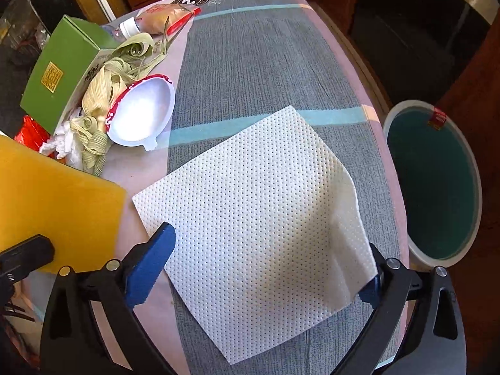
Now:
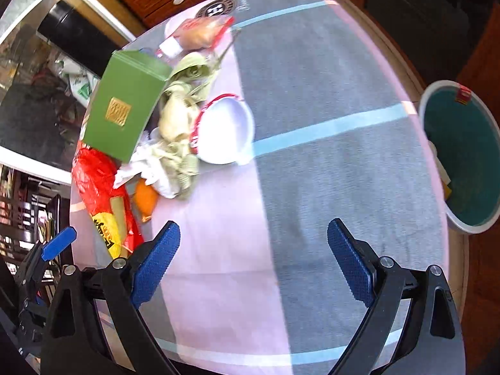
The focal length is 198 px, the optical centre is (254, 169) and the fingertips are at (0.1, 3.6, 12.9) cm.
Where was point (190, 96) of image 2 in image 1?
[126, 74]
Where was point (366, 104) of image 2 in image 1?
[315, 103]
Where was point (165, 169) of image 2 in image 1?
[77, 145]
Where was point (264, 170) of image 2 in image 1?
[173, 161]
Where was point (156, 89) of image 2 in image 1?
[89, 57]
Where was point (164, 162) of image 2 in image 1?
[78, 137]
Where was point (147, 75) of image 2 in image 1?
[84, 41]
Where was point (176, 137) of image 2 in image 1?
[92, 111]
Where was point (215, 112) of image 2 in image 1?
[140, 91]
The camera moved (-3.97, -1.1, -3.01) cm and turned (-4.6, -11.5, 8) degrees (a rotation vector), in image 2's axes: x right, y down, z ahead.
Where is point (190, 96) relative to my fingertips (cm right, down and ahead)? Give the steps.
Match in image 1: (126, 74)
Lens distortion: too large to triangulate
Depth ≈ 19.1 cm
Right of the camera ≈ -6.7 cm
Down from the camera ≈ -7.7 cm
Offset = (right, down, depth) - fingertips = (-6.7, -7.7, 19.1) - (0.1, 3.6, 12.9) = (-6.8, -11.3, 6.2) cm
Between the fingers? no
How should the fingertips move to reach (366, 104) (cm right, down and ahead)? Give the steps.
Match in image 1: (315, 103)
Lens distortion: too large to triangulate
Depth ≈ 15.9 cm
Right of the camera ≈ 10.7 cm
Down from the camera ≈ -6.1 cm
Offset = (right, down, depth) - fingertips = (10.7, -6.1, 15.9) - (0.1, 3.6, 12.9) = (10.6, -9.7, 3.0) cm
Between the fingers? no
